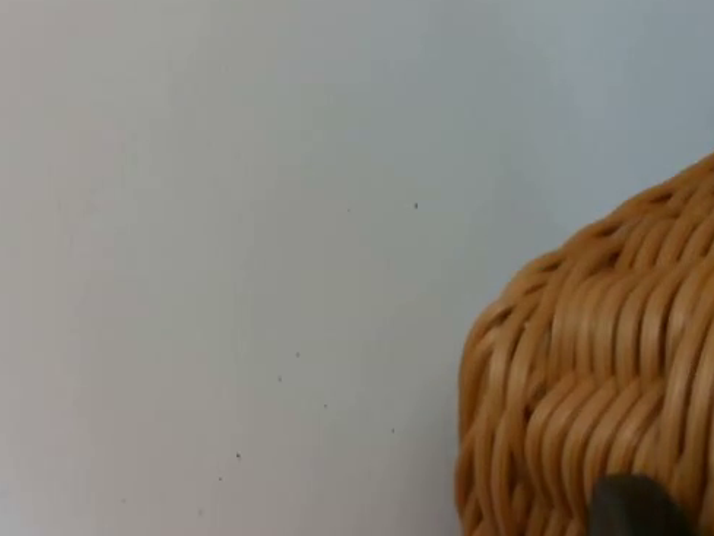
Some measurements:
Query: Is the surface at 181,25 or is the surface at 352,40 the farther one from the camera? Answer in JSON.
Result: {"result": "surface at 352,40"}
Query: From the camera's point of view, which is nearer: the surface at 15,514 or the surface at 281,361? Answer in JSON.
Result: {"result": "surface at 15,514"}
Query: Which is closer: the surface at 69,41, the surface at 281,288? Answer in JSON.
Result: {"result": "surface at 69,41"}
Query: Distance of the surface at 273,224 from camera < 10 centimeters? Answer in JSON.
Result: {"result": false}
